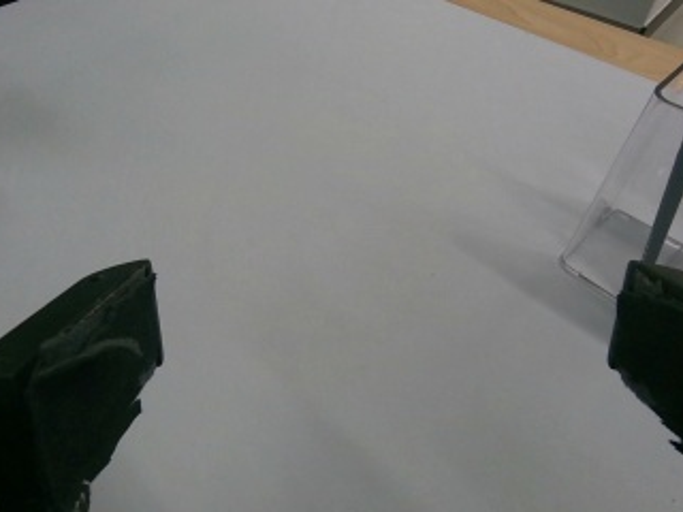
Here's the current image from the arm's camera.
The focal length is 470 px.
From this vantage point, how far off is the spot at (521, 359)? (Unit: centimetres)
21.2 centimetres

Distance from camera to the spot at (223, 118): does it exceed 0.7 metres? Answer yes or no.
no

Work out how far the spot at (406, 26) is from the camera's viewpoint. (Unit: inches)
15.5 inches

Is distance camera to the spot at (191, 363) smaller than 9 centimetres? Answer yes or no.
no

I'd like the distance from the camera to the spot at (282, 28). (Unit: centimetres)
40.1 centimetres

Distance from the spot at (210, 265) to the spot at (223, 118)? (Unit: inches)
5.1 inches

